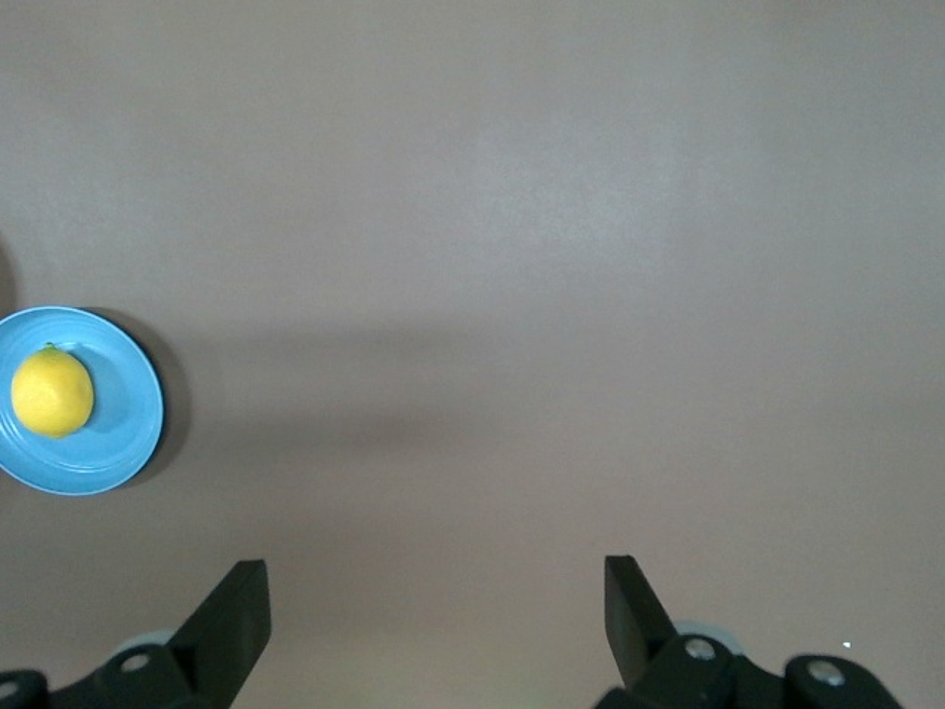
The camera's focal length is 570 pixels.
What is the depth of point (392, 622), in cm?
64.1
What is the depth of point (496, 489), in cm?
61.6
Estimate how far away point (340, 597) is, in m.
0.636
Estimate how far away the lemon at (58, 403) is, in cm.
52.5
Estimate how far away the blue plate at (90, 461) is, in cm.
59.5
